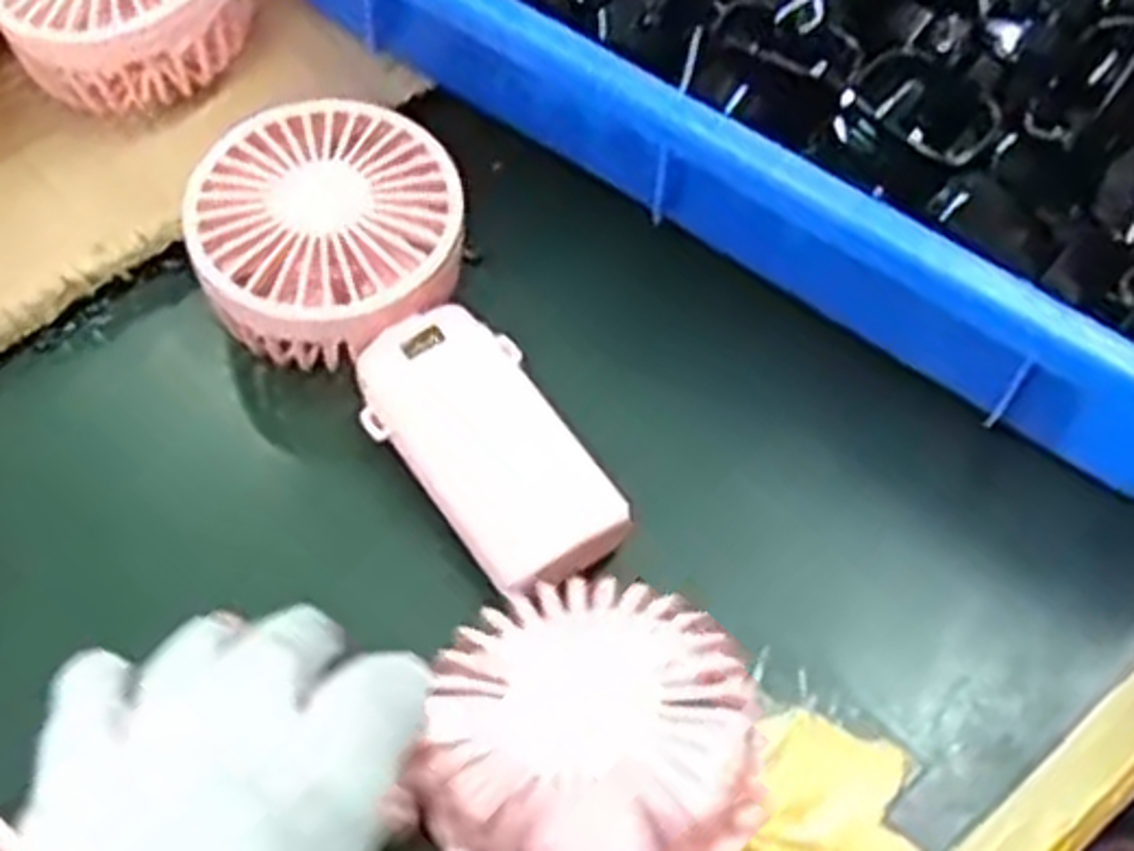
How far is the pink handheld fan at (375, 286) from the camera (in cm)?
42.2
